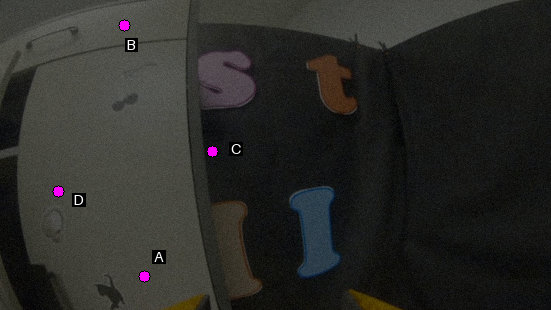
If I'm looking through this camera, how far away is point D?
about 21 cm
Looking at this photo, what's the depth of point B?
about 29 cm
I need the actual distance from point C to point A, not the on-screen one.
about 43 cm
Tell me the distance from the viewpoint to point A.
about 22 cm
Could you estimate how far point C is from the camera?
about 62 cm
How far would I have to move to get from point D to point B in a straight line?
about 29 cm
